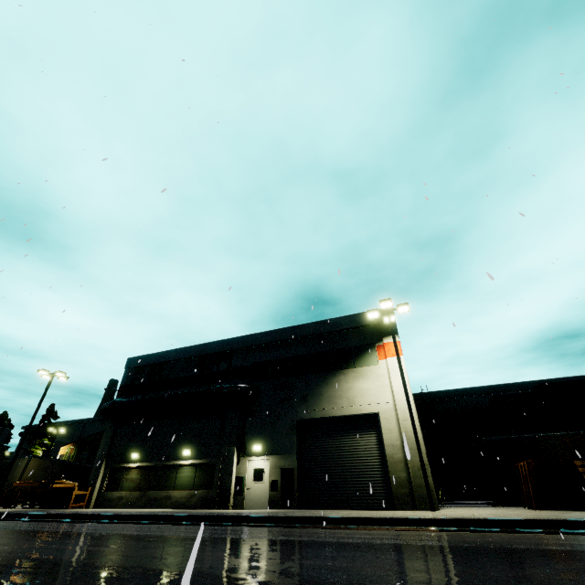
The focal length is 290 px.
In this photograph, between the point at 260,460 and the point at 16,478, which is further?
the point at 16,478

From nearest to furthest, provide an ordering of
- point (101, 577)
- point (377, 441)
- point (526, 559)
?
point (101, 577) → point (526, 559) → point (377, 441)

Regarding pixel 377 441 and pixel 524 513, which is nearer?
pixel 524 513

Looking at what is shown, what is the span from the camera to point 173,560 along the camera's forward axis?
15.8 feet

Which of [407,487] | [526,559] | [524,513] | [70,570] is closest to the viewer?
[70,570]

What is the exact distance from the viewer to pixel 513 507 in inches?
584

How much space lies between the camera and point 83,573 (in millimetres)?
4070

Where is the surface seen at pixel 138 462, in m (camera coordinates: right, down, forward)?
(-10.84, 11.99, 20.58)

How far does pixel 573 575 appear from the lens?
3.72 m

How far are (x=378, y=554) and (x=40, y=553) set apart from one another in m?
6.36

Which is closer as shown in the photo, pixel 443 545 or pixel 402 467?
pixel 443 545

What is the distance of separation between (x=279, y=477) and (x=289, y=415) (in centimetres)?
336

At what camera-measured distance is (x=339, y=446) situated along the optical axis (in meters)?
16.7

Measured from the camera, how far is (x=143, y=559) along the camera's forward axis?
16.1ft

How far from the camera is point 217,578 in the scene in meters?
3.77

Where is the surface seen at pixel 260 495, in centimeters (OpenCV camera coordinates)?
(-185, 1159, 1667)

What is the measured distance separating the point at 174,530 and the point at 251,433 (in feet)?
32.0

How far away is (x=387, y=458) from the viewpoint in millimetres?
15328

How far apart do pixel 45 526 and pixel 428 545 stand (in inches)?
540

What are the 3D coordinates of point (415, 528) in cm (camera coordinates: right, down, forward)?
(354, 680, 842)

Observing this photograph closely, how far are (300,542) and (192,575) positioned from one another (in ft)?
11.7

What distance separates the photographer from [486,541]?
6426mm

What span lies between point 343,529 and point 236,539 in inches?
144
